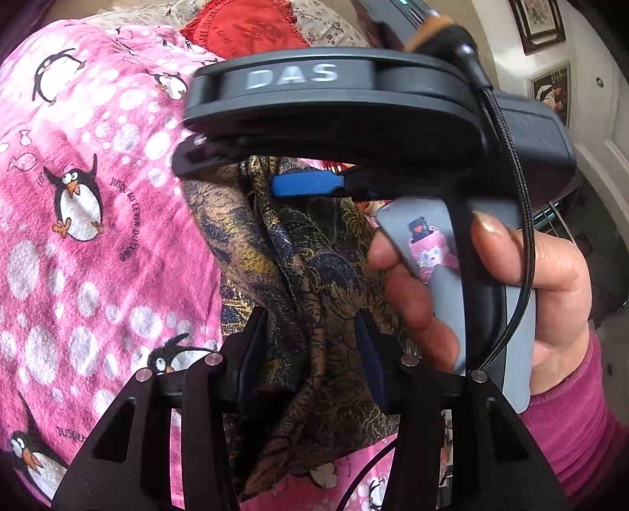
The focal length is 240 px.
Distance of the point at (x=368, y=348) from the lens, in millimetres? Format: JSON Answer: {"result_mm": 94}
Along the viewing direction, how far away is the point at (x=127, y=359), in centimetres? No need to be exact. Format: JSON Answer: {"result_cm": 9}
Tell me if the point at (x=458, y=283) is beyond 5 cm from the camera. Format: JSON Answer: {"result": true}
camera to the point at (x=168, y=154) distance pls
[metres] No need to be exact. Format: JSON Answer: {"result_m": 0.14}
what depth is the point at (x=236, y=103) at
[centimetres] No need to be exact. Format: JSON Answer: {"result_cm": 5}
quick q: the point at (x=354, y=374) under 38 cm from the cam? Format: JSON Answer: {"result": true}
